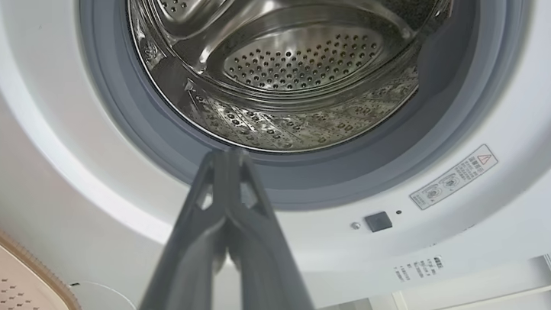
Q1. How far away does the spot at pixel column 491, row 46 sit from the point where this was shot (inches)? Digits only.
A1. 11.6

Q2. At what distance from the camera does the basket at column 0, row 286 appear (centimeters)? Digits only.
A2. 39.3

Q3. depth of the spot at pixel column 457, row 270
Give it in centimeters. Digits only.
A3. 42.3

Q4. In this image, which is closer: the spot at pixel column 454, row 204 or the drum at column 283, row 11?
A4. spot at pixel column 454, row 204

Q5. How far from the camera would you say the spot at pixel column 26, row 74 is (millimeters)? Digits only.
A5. 323

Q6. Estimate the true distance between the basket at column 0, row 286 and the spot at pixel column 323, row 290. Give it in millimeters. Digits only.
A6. 368

